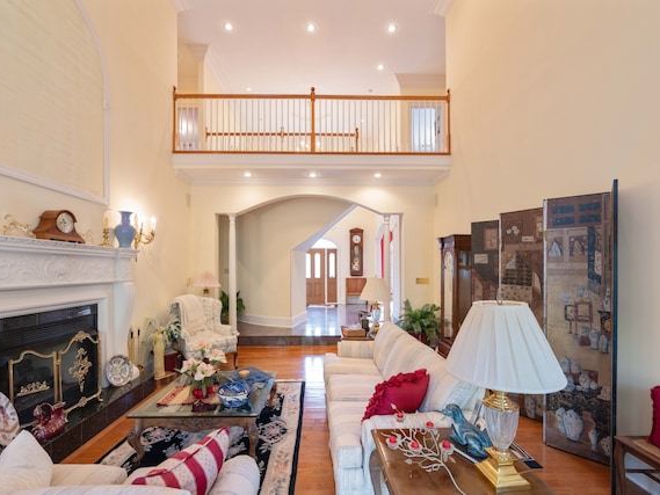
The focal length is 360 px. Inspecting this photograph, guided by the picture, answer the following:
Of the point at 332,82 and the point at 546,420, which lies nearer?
the point at 546,420

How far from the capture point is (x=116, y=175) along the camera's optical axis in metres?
3.98

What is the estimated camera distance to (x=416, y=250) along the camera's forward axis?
645 centimetres

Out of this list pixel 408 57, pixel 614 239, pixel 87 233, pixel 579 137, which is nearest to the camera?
pixel 614 239

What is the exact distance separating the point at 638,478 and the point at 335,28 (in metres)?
6.93

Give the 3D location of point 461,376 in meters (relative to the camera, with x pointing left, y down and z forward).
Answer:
(-0.51, 0.50, 1.42)

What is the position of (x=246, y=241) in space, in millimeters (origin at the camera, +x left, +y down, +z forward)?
(1815, -125, 7745)

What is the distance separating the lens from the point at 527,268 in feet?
11.2

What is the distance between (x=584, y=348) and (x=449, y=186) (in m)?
3.46

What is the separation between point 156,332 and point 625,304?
15.9 feet

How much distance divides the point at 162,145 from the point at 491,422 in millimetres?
5347

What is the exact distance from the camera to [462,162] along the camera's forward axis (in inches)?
204

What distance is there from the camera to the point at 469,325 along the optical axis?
1463 millimetres

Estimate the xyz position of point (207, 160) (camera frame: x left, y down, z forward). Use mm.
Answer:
(1923, -1357, 5567)

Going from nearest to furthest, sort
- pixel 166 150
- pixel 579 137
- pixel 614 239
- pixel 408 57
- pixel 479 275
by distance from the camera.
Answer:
pixel 614 239 → pixel 579 137 → pixel 479 275 → pixel 166 150 → pixel 408 57

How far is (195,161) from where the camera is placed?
5.56 meters

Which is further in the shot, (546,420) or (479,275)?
(479,275)

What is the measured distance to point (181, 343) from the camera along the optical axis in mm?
4838

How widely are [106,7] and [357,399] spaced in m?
4.66

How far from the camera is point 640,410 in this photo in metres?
2.37

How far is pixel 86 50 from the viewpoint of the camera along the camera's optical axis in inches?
136

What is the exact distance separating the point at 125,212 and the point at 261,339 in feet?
11.2

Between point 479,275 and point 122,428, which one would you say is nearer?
point 122,428
